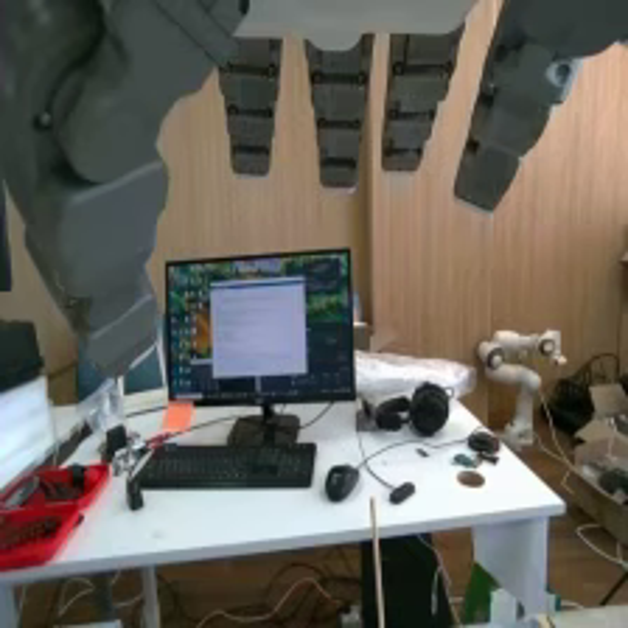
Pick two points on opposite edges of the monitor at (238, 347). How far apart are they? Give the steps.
True size ≈ 54.1 cm
Edges: (170, 351), (352, 343)
Size in pixels = sqrt((352 - 170)^2 + (351 - 343)^2) = 182 px
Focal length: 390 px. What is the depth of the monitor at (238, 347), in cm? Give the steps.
Distance = focal length * true size / size in pixels = 390 * 54.1 / 182 = 115.9 cm
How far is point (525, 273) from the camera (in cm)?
269.6
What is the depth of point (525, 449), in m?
2.584
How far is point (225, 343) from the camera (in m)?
1.127
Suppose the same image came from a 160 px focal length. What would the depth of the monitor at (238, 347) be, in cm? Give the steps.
Distance = focal length * true size / size in pixels = 160 * 54.1 / 182 = 47.6 cm
